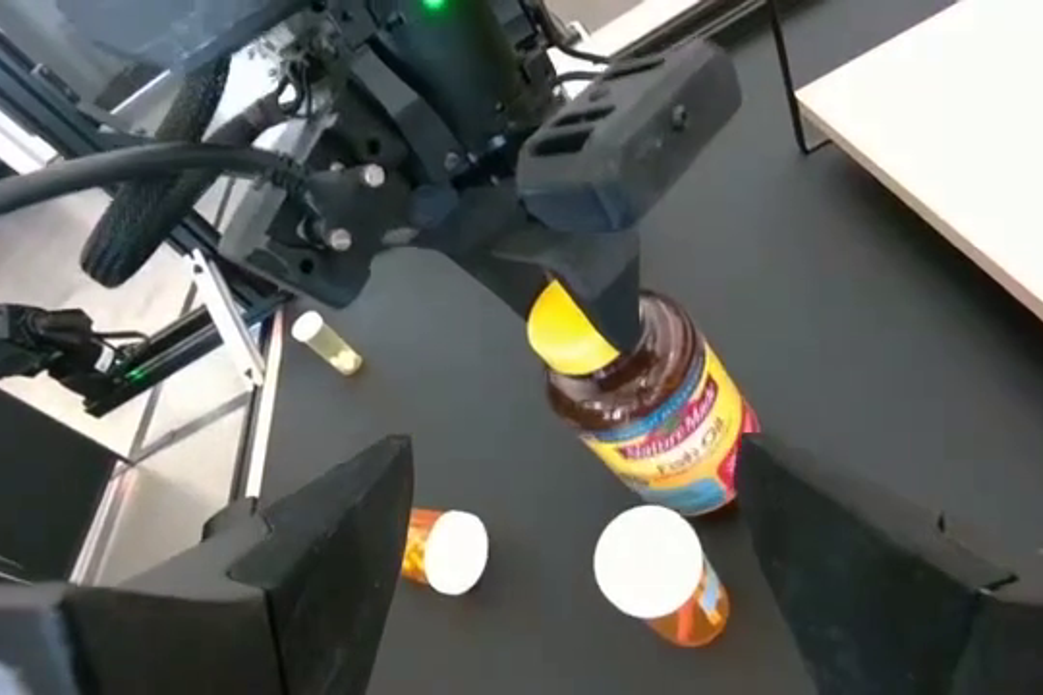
Query: What width must the gripper clear to close on the white cap seen at (649,549) in centimetres? Answer in JSON.
Result: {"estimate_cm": 4.4}
Query: Please give distance of the small bottle seen at (657,412) from the white cap seen at (649,549). Use centimetres. Answer in JSON.
Result: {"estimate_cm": 6.0}
